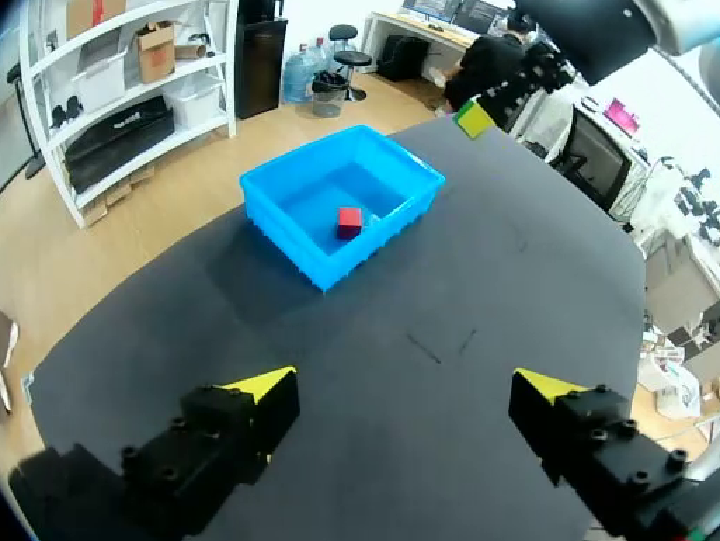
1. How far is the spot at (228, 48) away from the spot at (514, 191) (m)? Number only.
1.567
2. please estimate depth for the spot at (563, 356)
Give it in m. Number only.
0.337
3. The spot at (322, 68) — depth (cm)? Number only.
179.0
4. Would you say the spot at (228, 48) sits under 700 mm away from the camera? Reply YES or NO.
NO
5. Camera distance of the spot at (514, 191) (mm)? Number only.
535
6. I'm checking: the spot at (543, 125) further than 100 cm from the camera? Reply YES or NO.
YES
